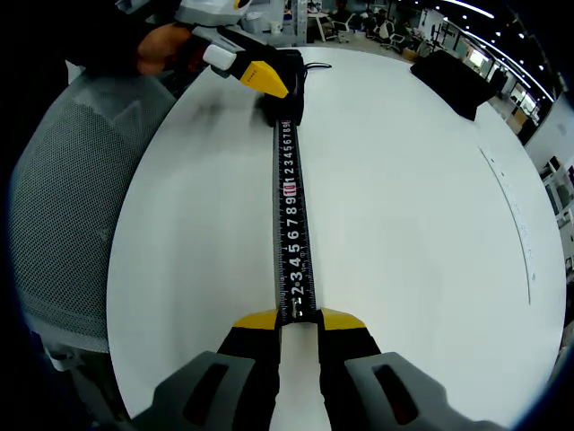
**Question:** depth from camera for pixel column 168, row 343
Use cm. No need to be exact.
**Answer:** Pixel column 168, row 343 sits about 11 cm away.

**Question:** What distance is the blade at column 295, row 225 from the camera at? Use cm. No need to be exact.
**Answer:** That's 14 cm.

**Question:** Could you tell me how far apart pixel column 142, row 143 and the blade at column 295, row 225 really are? Use cm. No need to be exact.
**Answer:** The distance is about 30 cm.

